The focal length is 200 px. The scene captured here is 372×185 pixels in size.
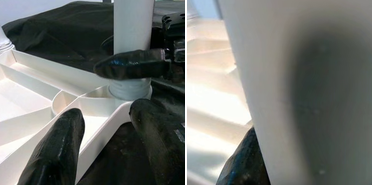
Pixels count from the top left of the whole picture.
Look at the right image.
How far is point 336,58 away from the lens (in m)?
0.047

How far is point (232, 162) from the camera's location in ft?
0.206

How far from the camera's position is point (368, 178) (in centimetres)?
5.6

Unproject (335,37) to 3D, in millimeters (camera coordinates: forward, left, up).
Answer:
(45, -13, 13)

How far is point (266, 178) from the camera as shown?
0.202 feet

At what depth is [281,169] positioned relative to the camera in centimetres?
5.8

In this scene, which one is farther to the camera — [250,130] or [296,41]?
[250,130]

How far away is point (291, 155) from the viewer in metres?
0.054

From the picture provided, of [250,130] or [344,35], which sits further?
[250,130]

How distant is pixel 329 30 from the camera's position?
45 millimetres

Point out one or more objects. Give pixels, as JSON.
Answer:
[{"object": "leg", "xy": [322, 89]}]

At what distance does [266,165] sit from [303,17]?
0.148 feet

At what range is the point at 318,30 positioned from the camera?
45mm

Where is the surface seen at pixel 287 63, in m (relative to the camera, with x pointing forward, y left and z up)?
(0.050, -0.002, 0.007)

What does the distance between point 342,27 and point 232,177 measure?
5.0cm

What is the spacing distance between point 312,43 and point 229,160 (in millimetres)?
46
